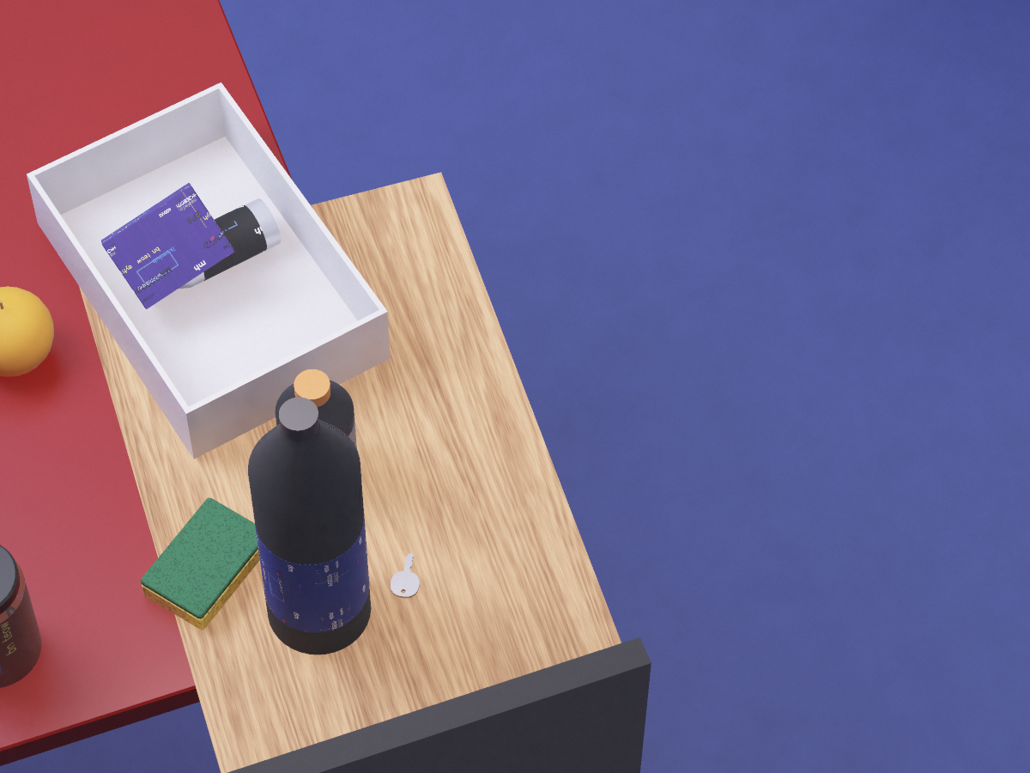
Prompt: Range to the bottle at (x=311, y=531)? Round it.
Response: 2.2 meters.

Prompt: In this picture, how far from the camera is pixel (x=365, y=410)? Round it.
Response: Looks like 2.6 meters.

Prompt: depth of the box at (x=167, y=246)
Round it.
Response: Depth: 2.5 meters.

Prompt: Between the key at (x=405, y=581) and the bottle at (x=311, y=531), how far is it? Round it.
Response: Around 0.2 meters.

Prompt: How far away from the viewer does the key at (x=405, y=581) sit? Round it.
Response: 2.5 meters from the camera.

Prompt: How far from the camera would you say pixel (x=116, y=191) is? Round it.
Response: It's about 2.7 meters away.

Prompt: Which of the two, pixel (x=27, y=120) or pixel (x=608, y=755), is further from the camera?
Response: Pixel (x=27, y=120), I'd say.

